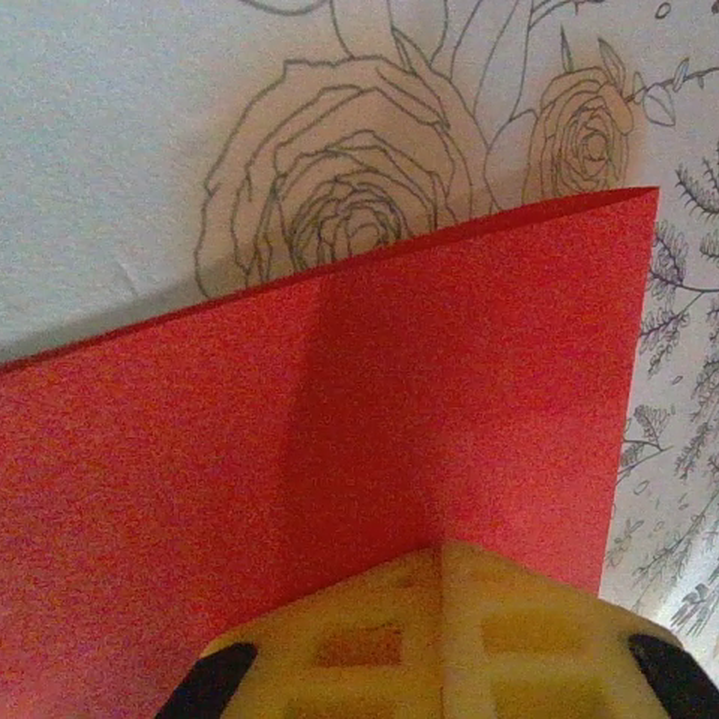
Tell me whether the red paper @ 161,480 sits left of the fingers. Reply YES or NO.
YES
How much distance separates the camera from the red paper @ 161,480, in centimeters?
5.7 cm
